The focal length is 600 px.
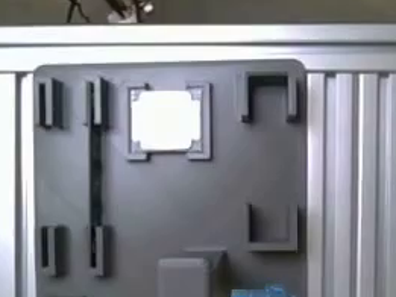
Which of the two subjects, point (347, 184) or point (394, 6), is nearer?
point (347, 184)

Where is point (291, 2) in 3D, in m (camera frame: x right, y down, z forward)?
(0.206, -0.316, 1.329)

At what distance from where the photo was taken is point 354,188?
448mm

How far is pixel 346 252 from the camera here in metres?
0.442

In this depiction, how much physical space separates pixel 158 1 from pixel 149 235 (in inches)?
38.75

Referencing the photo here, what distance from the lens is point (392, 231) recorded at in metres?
0.440

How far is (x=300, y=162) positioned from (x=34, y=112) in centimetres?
20.1

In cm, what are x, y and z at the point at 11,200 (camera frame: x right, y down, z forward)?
(-14.5, 4.1, 47.1)

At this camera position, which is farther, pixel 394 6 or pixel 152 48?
pixel 394 6

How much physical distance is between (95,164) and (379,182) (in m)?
0.215

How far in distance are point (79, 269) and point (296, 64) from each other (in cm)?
22.6

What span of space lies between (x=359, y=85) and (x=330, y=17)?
2.990 ft

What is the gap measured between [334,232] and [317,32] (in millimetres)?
152

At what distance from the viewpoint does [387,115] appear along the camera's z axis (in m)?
0.451

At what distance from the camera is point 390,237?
1.441ft

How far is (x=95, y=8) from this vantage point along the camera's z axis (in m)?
1.359

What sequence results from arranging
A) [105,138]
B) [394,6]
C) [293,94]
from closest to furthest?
1. [293,94]
2. [105,138]
3. [394,6]

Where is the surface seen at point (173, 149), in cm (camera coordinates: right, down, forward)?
(-1.7, 0.1, 44.1)

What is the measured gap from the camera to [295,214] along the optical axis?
41.3 cm

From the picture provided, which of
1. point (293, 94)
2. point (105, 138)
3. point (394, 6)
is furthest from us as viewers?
point (394, 6)

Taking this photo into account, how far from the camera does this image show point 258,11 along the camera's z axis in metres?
1.333

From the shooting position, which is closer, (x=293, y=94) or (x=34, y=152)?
(x=293, y=94)

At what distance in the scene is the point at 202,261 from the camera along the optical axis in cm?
31.3
